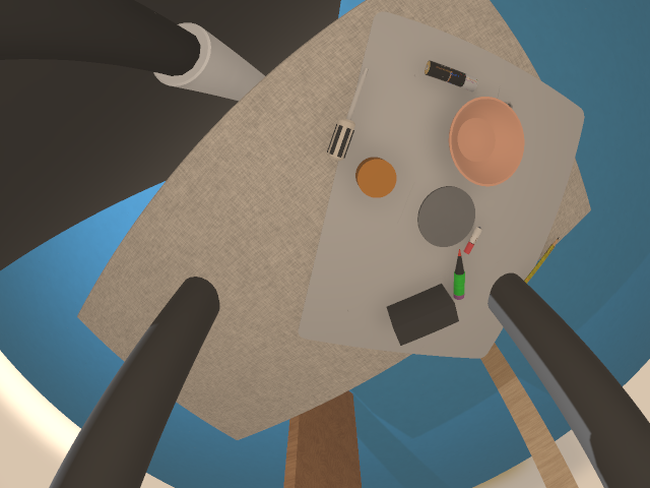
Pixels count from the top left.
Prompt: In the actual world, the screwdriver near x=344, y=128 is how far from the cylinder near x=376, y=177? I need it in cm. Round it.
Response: 7

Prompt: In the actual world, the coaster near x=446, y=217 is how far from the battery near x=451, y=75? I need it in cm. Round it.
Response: 20

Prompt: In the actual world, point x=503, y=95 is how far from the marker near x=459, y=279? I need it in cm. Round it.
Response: 29

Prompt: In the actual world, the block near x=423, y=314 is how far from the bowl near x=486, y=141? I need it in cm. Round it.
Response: 26

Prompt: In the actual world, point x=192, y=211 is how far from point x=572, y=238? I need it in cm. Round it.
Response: 202

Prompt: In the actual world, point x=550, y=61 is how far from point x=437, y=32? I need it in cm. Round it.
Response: 143

